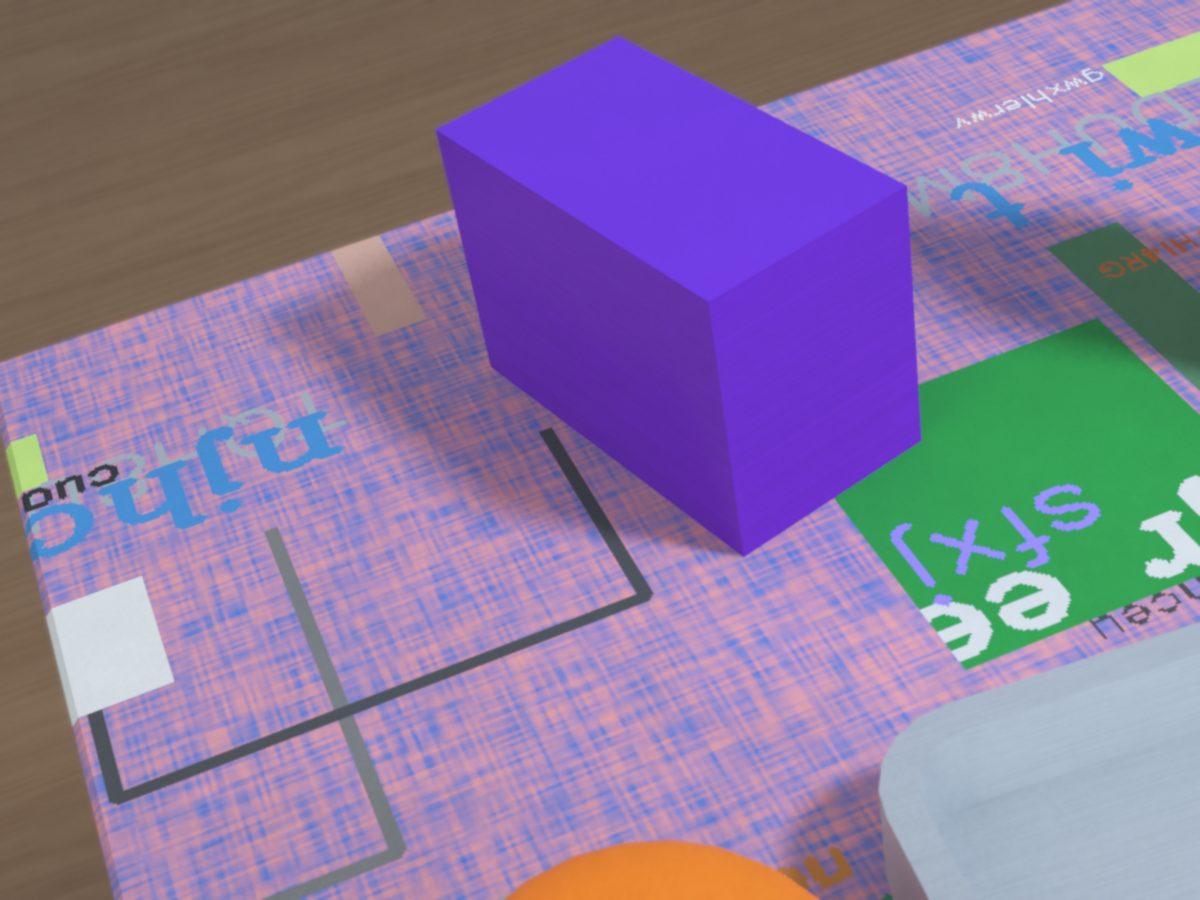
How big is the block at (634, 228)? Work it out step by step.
True size ≈ 13.2 cm
Endpoints: (476, 109), (918, 441)
Size in pixels = √((918 − 476)² + (441 − 109)²) = 553 px
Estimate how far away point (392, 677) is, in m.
0.44
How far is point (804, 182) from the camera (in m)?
0.43
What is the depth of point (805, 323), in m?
0.43
